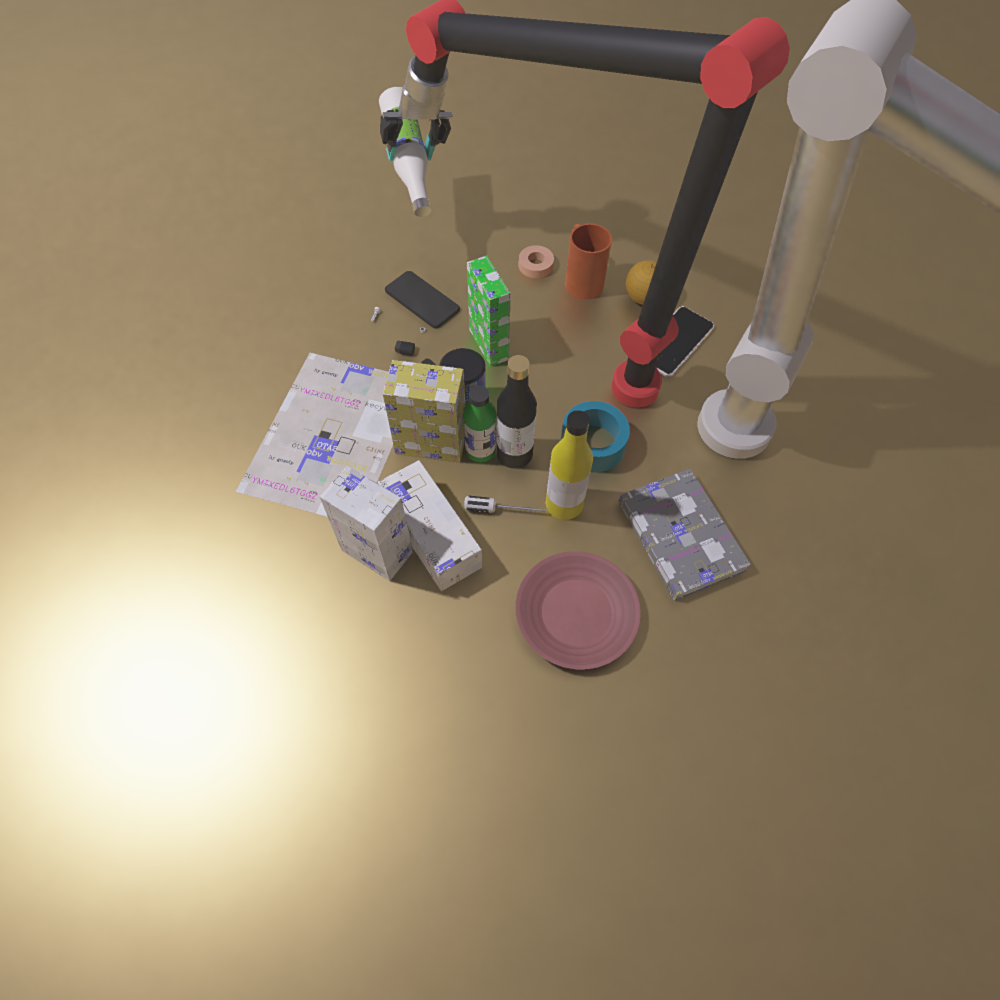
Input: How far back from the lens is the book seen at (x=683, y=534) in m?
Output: 1.164 m
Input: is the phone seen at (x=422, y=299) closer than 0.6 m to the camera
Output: no
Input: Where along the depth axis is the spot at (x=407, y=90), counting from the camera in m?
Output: 1.193 m
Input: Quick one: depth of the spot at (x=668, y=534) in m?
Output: 1.164 m
